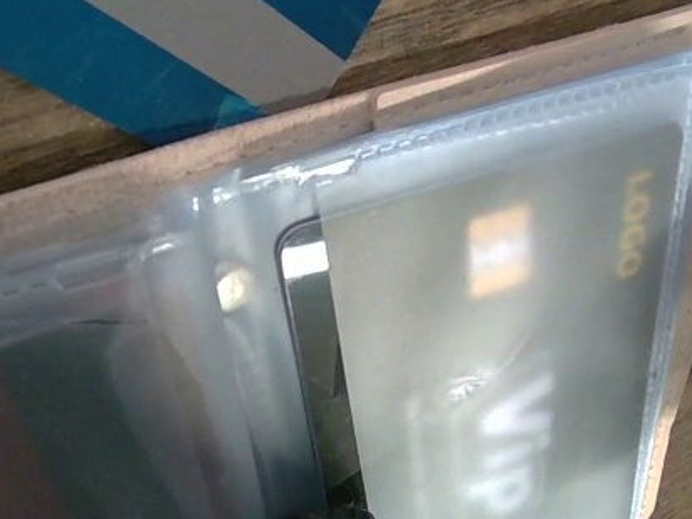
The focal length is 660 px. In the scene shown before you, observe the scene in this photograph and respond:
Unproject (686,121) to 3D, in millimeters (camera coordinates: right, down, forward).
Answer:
(45, -18, 90)

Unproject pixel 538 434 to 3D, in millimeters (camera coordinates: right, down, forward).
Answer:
(29, 26, 99)

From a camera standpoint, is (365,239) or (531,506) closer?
(365,239)

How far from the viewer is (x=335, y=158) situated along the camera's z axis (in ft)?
0.22

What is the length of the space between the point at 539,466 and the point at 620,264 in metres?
0.03

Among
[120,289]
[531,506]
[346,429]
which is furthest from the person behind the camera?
[531,506]

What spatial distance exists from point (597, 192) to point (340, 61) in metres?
0.04

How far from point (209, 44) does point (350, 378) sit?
0.04 m

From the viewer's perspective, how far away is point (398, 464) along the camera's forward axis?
0.09 metres

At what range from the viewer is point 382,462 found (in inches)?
3.41

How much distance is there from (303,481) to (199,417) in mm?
19

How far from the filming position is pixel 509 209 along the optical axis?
0.08 metres

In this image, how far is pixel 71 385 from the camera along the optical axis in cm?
6.1

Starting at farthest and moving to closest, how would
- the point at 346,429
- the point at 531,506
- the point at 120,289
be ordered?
the point at 531,506
the point at 346,429
the point at 120,289

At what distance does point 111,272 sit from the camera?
0.06 meters

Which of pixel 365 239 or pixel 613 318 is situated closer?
pixel 365 239

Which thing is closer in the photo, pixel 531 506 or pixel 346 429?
pixel 346 429

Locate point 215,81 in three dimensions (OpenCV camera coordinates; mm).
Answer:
(-13, -17, 65)

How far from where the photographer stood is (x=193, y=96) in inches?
2.56

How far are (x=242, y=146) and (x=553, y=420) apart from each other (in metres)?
0.06

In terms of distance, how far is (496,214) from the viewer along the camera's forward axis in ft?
0.26

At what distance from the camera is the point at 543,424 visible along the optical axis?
0.323 feet
